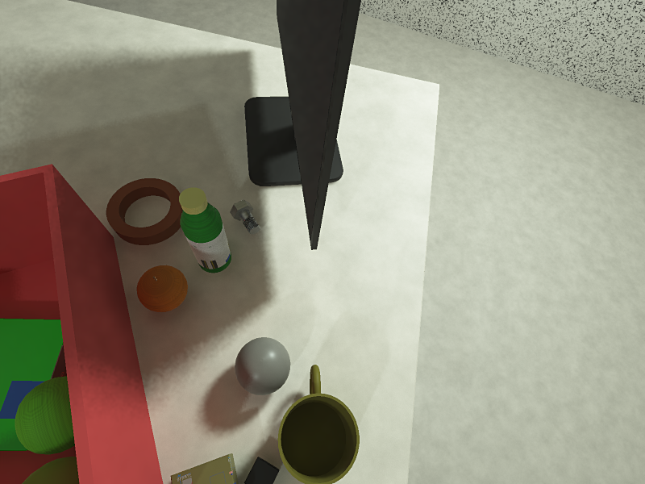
### Find the depth of the spot at pixel (126,306). Use cm. Roughly is fine. Return JSON.
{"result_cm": 51}

### In this picture, how far from the camera is the ball at (262,366)? Use cm. Roughly is fine. Return JSON.
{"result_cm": 42}

### Estimate depth: the mug at (318,436). Use cm. Roughly is fine. Return JSON.
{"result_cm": 45}

### Going by depth from the camera, is the bottle at (204,231) the nearer one relative to the spot at pixel (409,69)? Return JSON.
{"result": true}

### which of the spot at pixel (350,132) and the spot at pixel (333,313) does the camera see from farther away
Return JSON.
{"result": "spot at pixel (350,132)"}

